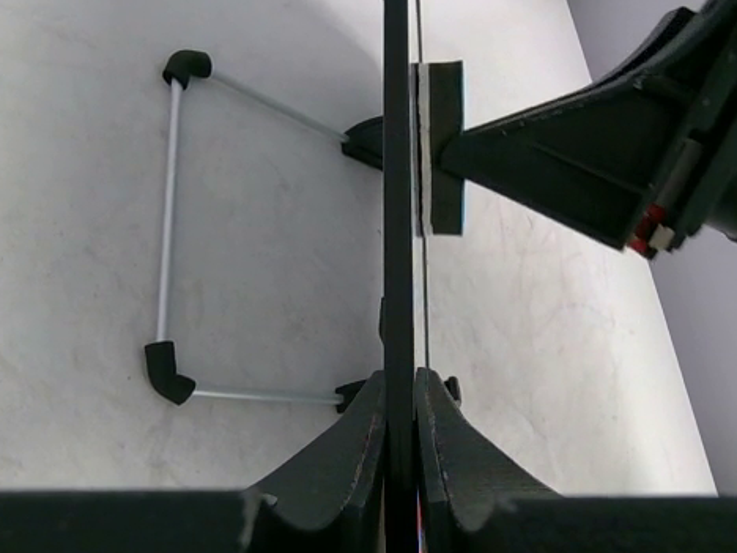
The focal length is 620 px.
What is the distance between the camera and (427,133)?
25.1 centimetres

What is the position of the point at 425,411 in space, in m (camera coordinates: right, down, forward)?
(0.010, 0.024, 0.110)

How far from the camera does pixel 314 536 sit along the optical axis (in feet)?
0.14

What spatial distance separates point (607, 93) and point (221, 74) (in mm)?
177

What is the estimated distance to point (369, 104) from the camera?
1.276 ft

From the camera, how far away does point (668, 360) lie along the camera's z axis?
0.73 m

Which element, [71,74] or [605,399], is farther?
[605,399]

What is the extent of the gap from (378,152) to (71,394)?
21.2cm

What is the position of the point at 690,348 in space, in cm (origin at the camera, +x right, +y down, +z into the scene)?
(41.5, 9.3, 76.3)

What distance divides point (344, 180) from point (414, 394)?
0.808 feet

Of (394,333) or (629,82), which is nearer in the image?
(394,333)

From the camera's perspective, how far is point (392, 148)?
0.445 feet

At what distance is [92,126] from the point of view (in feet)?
0.81

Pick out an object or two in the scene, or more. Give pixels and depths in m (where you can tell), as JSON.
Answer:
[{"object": "board", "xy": [399, 240], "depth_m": 0.126}, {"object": "wire stand", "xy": [170, 216]}]

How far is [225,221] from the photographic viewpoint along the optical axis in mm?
283

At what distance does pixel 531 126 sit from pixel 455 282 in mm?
186

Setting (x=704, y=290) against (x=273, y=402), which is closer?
(x=273, y=402)

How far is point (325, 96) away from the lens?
1.177 feet
